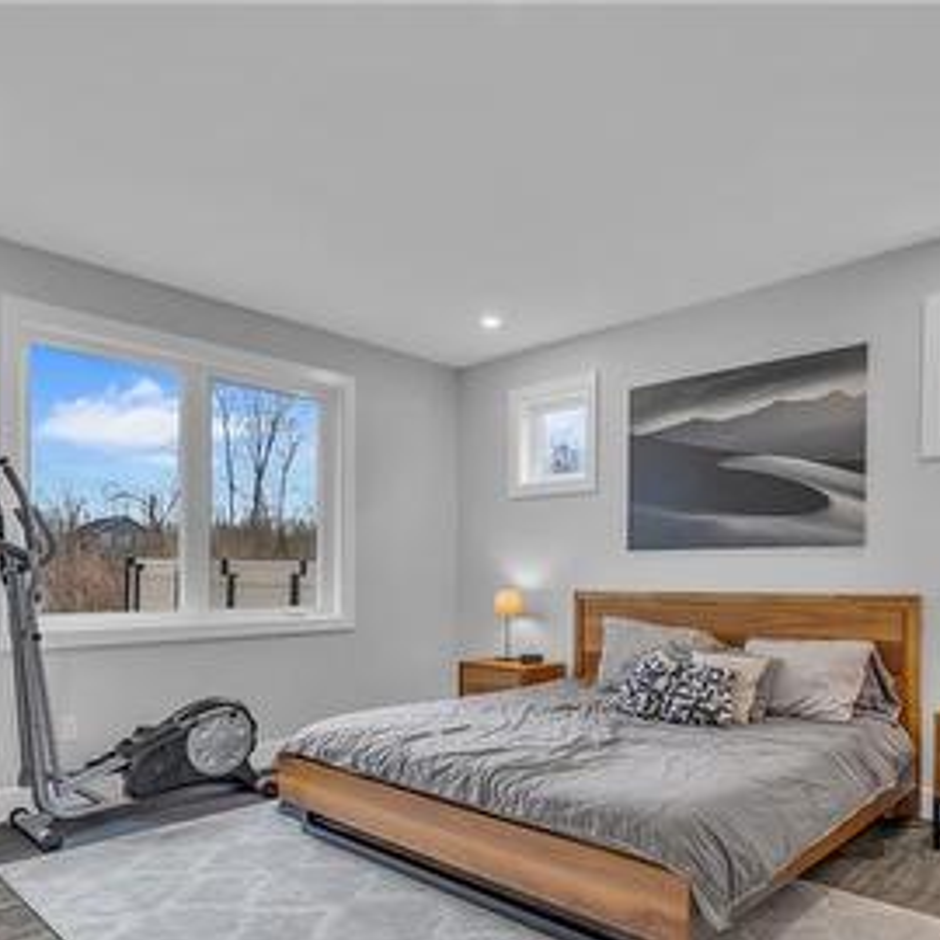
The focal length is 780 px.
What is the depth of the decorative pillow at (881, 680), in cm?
378.9
